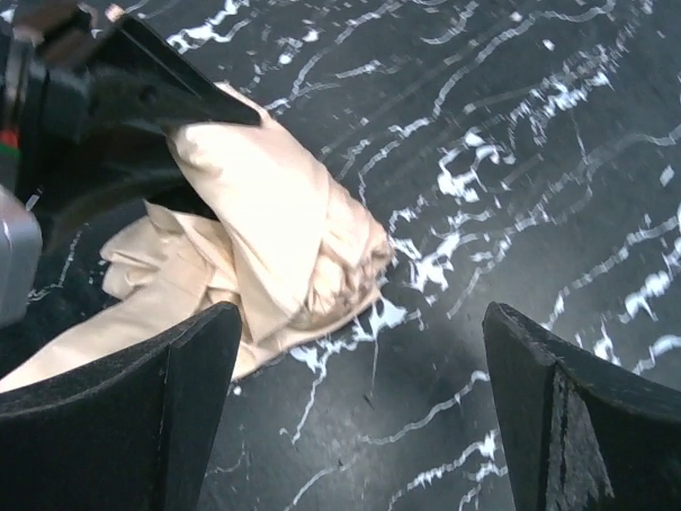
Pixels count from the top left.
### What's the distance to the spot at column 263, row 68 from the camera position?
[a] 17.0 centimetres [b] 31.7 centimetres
[b] 31.7 centimetres

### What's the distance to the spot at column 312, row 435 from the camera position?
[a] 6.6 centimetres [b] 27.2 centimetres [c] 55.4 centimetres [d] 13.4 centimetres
[b] 27.2 centimetres

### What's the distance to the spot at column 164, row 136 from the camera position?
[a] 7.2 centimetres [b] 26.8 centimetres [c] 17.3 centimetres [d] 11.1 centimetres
[b] 26.8 centimetres

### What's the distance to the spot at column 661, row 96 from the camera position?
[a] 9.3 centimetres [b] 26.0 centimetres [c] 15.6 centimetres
[b] 26.0 centimetres

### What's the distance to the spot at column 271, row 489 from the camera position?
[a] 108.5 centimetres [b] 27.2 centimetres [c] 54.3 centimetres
[b] 27.2 centimetres

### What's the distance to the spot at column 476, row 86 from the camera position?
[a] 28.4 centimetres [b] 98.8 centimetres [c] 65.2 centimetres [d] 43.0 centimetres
[a] 28.4 centimetres

